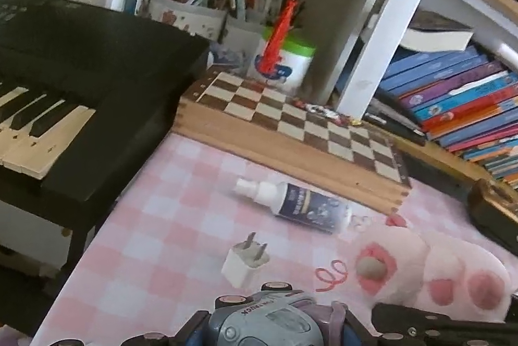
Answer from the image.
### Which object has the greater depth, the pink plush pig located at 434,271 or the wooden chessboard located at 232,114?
The wooden chessboard.

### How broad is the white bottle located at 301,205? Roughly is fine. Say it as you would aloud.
Thirty-three millimetres.

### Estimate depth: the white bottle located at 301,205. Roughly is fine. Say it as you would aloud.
Three hundred sixty-six millimetres.

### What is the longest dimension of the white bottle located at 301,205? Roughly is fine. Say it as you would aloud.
One hundred fourteen millimetres.

